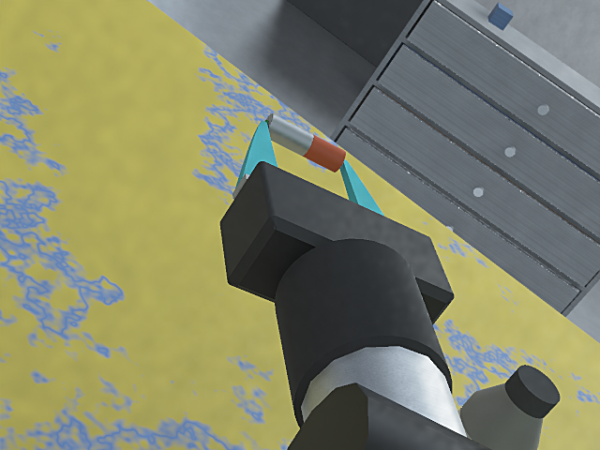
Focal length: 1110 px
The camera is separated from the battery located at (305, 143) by 0.64 m.
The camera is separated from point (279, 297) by 0.51 m.
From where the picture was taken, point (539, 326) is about 0.97 m away.
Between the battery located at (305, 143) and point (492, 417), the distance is 0.19 m.
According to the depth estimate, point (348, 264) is 0.49 m from the camera.
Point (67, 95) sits 0.84 m from the camera.
